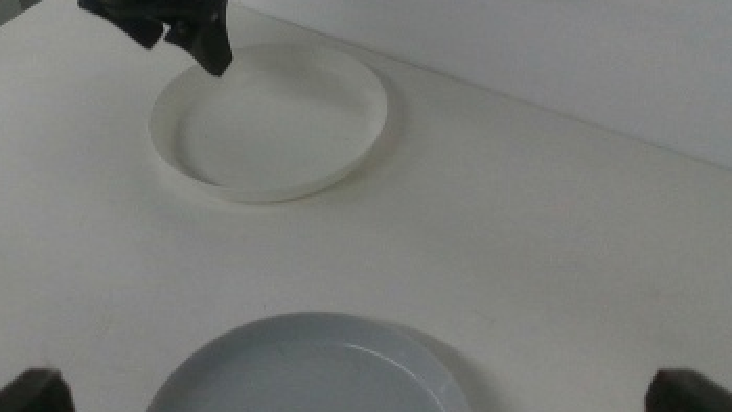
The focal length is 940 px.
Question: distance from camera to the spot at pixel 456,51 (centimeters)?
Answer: 75.8 centimeters

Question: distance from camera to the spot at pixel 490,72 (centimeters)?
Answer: 75.2 centimeters

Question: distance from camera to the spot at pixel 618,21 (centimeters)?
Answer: 66.1 centimeters

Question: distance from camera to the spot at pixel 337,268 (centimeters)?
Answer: 62.3 centimeters

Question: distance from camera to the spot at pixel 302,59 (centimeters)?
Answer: 77.9 centimeters

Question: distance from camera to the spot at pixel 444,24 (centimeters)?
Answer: 74.8 centimeters

